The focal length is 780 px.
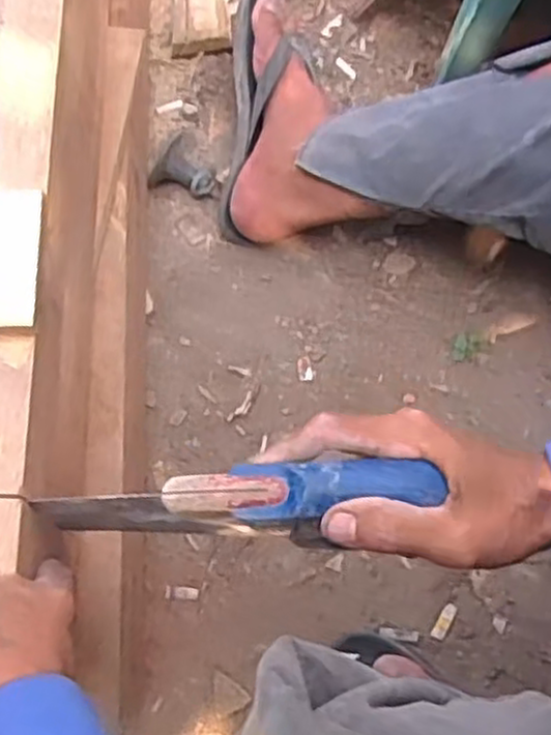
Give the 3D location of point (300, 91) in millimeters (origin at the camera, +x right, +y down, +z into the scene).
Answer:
(21, -255, 741)

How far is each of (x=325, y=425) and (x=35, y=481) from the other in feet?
0.52

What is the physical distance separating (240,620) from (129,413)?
0.21m

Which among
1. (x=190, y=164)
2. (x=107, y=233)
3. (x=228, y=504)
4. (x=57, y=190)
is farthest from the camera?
(x=190, y=164)

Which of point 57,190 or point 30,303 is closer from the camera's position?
point 30,303

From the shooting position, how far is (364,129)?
689 millimetres

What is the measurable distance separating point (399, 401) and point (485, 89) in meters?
0.27

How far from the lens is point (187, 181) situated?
79.6cm

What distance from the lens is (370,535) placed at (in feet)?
1.24

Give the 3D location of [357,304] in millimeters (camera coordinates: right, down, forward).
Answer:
(78, -60, 774)

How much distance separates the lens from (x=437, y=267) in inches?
30.91

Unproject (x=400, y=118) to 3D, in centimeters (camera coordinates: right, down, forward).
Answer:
(10.5, -21.3, 69.4)

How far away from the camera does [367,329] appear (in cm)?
76.6

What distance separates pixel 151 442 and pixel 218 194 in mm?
261

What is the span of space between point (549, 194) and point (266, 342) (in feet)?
0.91

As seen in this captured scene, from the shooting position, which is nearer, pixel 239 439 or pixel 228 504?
pixel 228 504

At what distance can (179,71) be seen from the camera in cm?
84.0

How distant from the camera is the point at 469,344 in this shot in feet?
2.45

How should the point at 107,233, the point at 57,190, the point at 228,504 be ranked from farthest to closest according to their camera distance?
1. the point at 107,233
2. the point at 57,190
3. the point at 228,504

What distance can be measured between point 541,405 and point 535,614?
184mm

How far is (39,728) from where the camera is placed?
0.31 metres

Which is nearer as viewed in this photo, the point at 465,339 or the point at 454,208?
the point at 454,208

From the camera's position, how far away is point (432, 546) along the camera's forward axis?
0.38 meters
